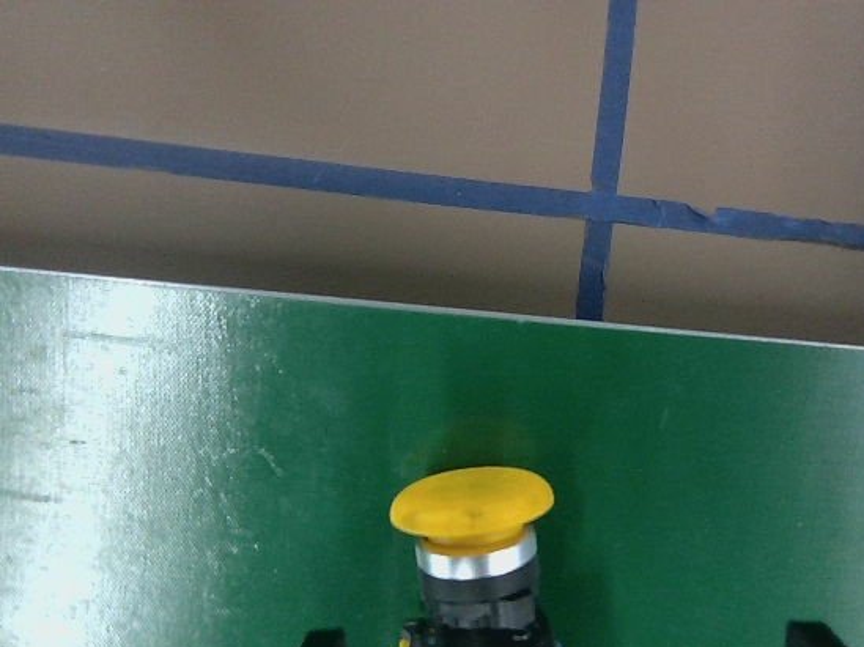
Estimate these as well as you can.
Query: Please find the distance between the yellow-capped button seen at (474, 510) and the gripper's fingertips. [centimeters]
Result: The gap is 3.5 cm.
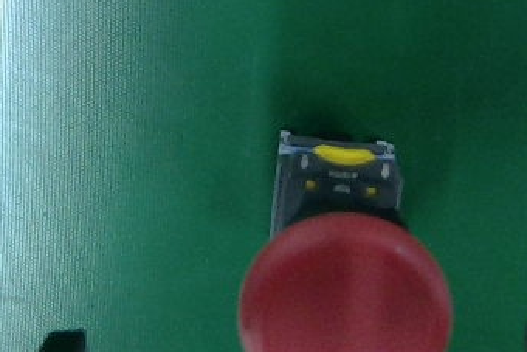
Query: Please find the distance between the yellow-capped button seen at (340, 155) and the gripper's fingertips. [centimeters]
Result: The gap is 4.6 cm.
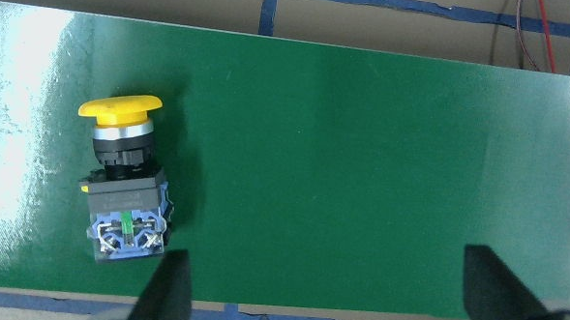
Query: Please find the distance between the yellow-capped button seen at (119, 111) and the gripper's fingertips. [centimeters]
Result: The gap is 12.5 cm.
